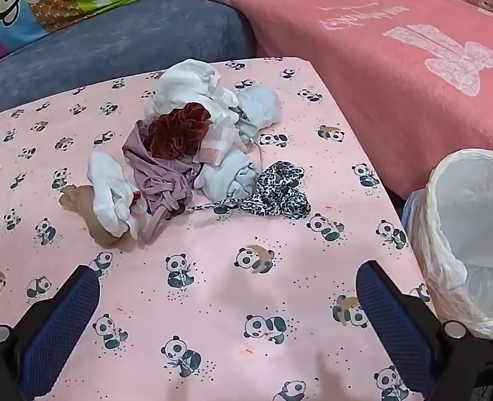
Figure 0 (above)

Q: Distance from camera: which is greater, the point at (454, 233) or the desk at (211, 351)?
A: point at (454, 233)
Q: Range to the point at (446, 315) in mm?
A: 241
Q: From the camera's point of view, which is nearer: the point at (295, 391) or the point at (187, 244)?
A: point at (295, 391)
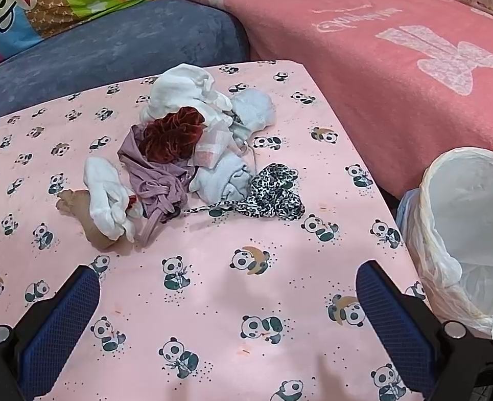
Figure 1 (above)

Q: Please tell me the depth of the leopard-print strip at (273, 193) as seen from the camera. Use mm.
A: 317
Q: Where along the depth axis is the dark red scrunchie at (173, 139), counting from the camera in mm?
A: 325
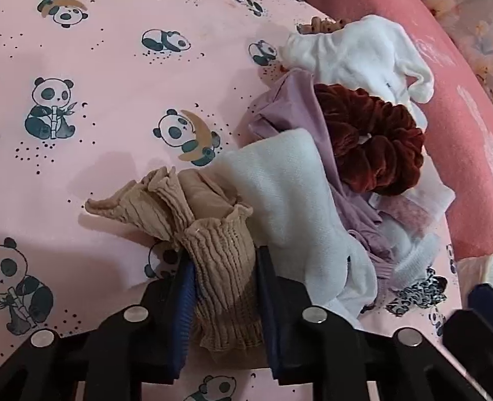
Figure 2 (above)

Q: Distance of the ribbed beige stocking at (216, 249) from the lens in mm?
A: 103
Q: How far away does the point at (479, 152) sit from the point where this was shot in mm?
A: 399
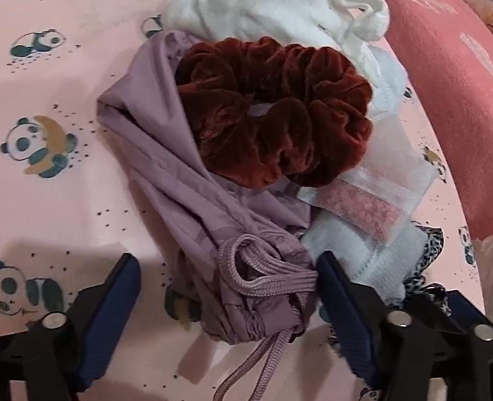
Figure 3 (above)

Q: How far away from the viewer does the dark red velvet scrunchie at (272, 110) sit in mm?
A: 112
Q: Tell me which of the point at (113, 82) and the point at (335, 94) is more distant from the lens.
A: point at (113, 82)
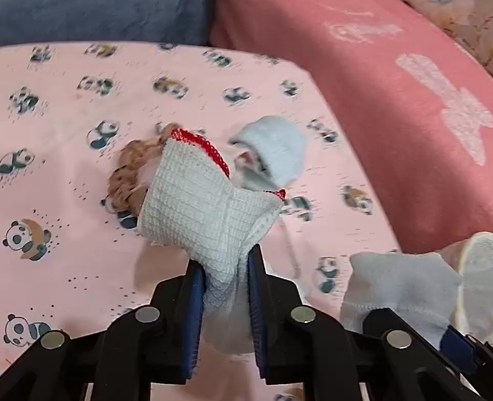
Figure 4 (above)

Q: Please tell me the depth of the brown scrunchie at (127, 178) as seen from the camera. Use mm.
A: 209
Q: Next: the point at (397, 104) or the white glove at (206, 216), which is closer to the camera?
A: white glove at (206, 216)
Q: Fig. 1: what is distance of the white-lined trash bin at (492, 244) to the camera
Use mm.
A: 391
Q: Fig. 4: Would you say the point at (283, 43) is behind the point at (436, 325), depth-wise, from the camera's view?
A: Yes.
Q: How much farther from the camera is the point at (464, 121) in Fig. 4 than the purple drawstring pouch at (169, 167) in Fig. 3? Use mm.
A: 309
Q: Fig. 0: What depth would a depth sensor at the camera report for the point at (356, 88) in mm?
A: 518
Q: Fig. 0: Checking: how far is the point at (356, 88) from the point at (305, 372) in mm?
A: 473
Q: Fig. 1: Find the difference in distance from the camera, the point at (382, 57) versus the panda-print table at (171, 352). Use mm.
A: 208
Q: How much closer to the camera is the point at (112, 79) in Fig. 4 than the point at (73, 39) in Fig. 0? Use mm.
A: 431
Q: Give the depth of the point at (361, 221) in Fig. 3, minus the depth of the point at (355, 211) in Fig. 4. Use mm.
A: -165
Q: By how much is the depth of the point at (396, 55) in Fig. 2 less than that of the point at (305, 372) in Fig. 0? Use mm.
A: 30
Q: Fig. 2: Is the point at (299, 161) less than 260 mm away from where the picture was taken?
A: Yes.
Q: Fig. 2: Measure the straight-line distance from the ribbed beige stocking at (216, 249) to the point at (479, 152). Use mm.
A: 493
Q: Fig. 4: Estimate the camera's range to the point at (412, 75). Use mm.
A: 416
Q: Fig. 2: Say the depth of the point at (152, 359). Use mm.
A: 68
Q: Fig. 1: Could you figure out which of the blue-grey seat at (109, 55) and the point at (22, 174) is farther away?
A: blue-grey seat at (109, 55)
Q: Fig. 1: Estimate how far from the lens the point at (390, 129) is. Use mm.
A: 491
